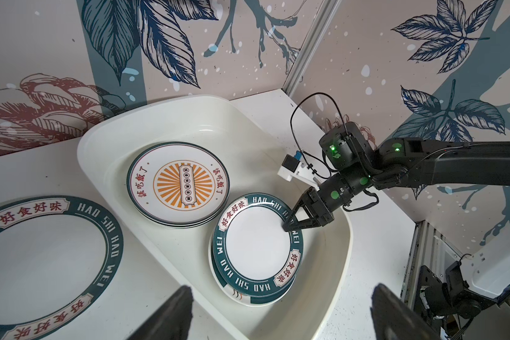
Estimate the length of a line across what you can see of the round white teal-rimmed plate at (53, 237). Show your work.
Real size ≈ 17.6 cm
Opposite edges: (54, 195), (54, 330)
Size in pixels = 330 − 195 = 135 px
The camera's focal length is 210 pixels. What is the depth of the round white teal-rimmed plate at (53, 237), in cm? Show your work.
Distance from the camera = focal length × real size / size in pixels = 210 × 17.6 / 135 = 27.4 cm
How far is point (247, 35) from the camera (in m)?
0.57
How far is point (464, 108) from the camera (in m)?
0.58
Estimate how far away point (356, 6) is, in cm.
65.0
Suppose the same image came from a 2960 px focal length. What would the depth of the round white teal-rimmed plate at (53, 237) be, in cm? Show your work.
Distance from the camera = focal length × real size / size in pixels = 2960 × 17.6 / 135 = 385.9 cm
